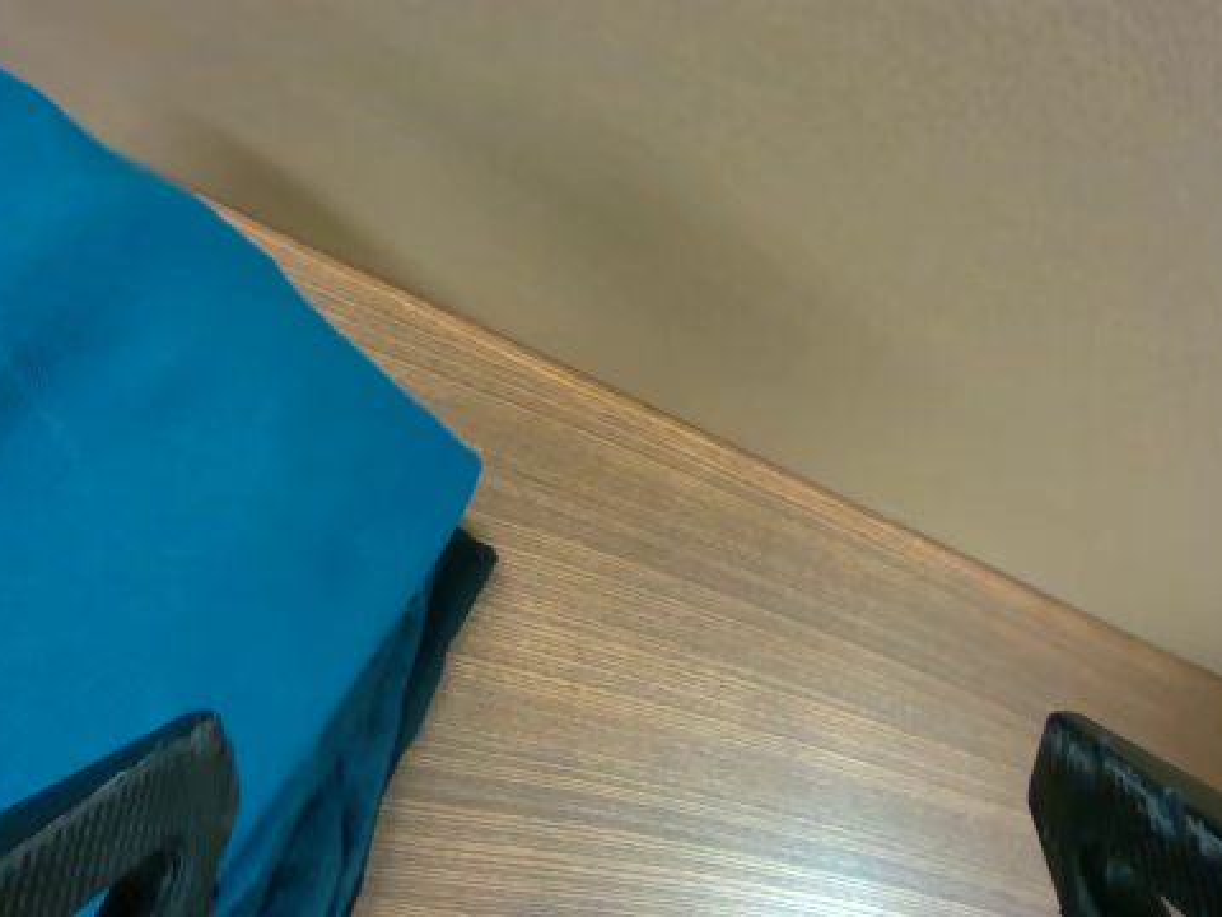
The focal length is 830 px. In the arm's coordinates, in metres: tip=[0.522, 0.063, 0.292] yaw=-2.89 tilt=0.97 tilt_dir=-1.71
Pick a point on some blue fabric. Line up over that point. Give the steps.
Blue fabric: pixel (148, 495)
Spot straight below the gripper: (303, 791)
Gap right in the picture ≈ -0.062 m
Gap up in the picture ≈ 0.071 m
Picture right, in the arm's axes = (cos(yaw), sin(yaw)) = (cos(-2.89), sin(-2.89)) = (-0.969, -0.249)
Picture up, in the arm's axes = (-sin(yaw), cos(yaw)) = (0.249, -0.969)
Move = gap right × picture right + gap up × picture up = -0.062 × (-0.969, -0.249) + 0.071 × (0.249, -0.969) = (0.078, -0.053) m
New position = tip + move = (0.522, 0.063) + (0.078, -0.053) = (0.600, 0.010) m
Length of the move = √(0.078² + (-0.053)²) = 0.094 m
Lined up before moving (within 0.02 m)? 0.094 ≥ 0.02, so no
